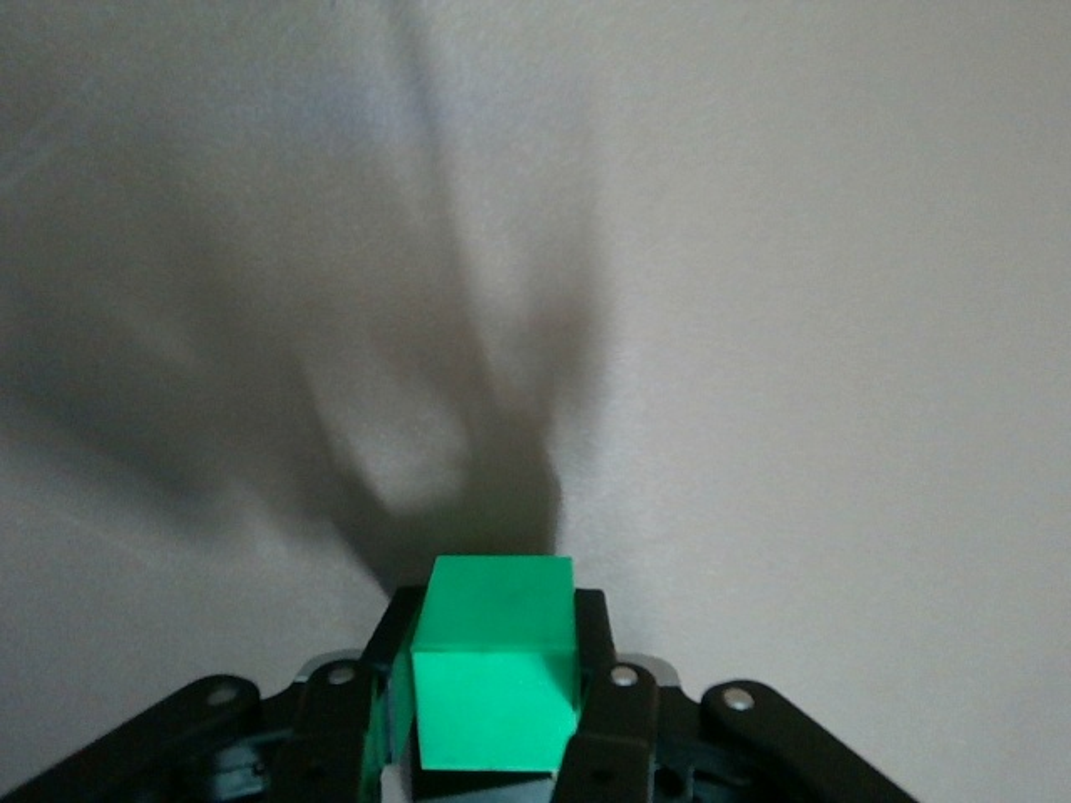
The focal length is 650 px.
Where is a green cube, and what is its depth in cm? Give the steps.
Location: (496, 666)
Opposite edges: (492, 558), (497, 772)
Size in pixels = √((497 - 492)² + (772 - 558)²) = 214 px
True size ≈ 4.5 cm
Distance from the camera = focal length · true size / size in pixels = 650 · 4.5 / 214 = 13.7 cm
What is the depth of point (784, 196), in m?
0.146
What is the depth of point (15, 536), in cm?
14.7
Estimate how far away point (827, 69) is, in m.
0.136
